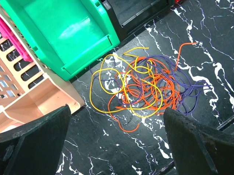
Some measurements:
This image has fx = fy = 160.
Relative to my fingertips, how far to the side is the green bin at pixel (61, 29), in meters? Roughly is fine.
left 0.11m
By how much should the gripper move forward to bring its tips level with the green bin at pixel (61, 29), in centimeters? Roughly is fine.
20cm
